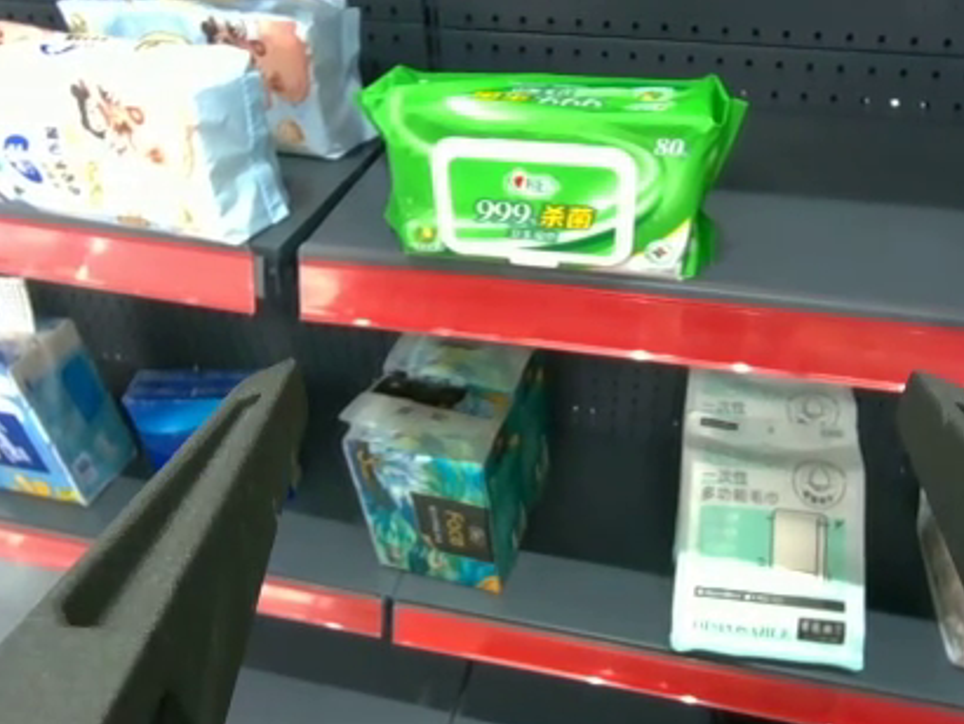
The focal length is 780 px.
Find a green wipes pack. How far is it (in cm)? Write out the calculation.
Pixel: (551, 170)
Edge pixels: (390, 171), (716, 177)
Apparent span = sqrt((716 - 390)**2 + (177 - 171)**2) = 326 px
Real span ~ 18.1 cm
Depth = focal length * real span / apparent span = 780 * 18.1 / 326 = 43.3 cm
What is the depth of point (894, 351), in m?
0.44
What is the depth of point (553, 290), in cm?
46.0
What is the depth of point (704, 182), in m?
0.42
